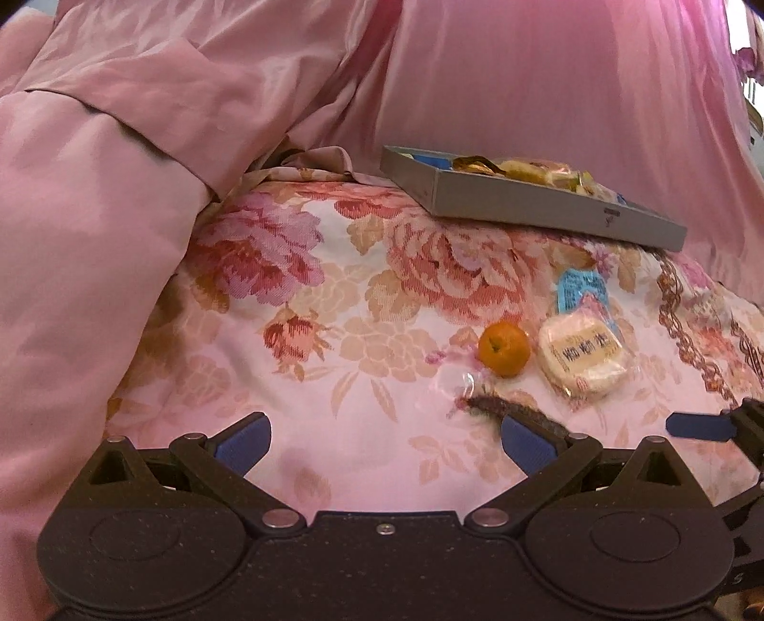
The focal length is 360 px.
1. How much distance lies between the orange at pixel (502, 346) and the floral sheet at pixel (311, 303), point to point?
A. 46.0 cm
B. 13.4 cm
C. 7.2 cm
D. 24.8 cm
B. 13.4 cm
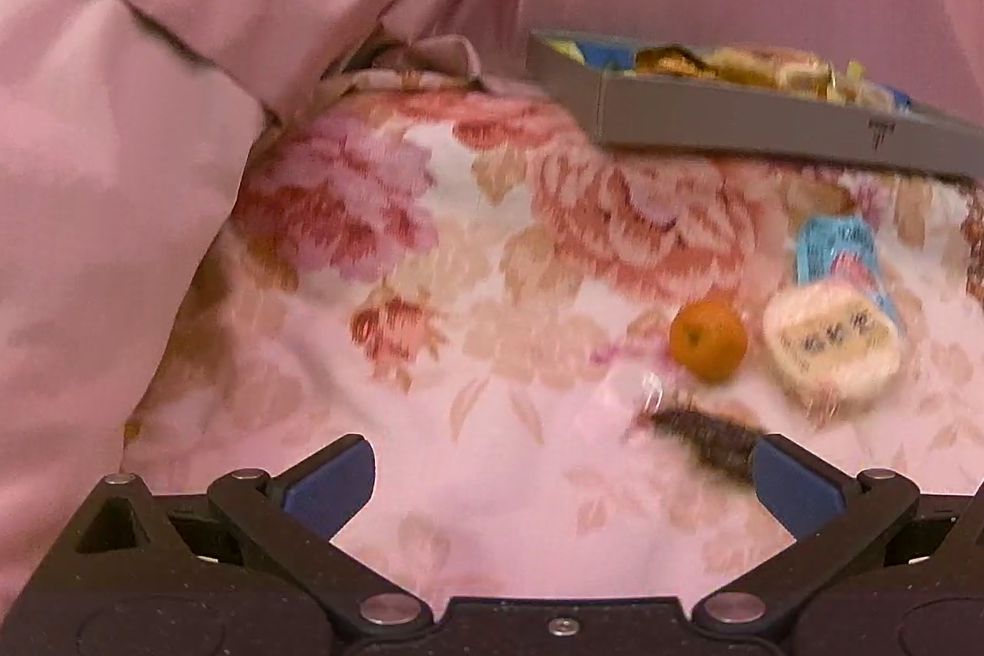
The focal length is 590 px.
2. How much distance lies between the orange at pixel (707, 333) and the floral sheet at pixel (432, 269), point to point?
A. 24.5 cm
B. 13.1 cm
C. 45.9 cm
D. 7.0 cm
B. 13.1 cm
